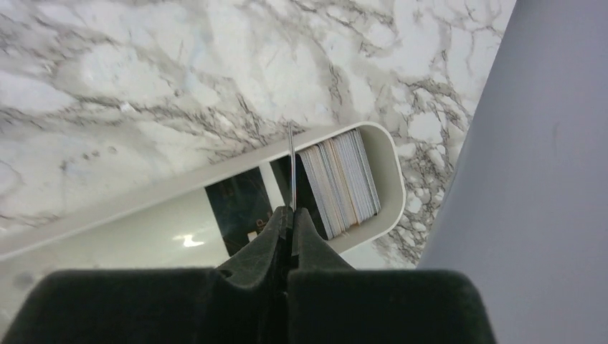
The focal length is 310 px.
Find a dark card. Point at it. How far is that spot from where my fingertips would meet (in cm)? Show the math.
Where the fingertips would meet: pixel (294, 213), depth ≈ 14.9 cm
Dark card: pixel (237, 195), depth ≈ 29.5 cm
Forward = object depth - fingertip depth = 29.5 - 14.9 = 14.6 cm
Right of the fingertips ≈ -5.9 cm
Down from the fingertips ≈ 0.1 cm
Straight-line distance = sqrt(forward^2 + right^2 + down^2) = sqrt(14.6^2 + (-5.9)^2 + 0.1^2) = 15.7 cm
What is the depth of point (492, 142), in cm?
42.0
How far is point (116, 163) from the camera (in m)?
0.255
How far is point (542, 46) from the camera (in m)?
0.413
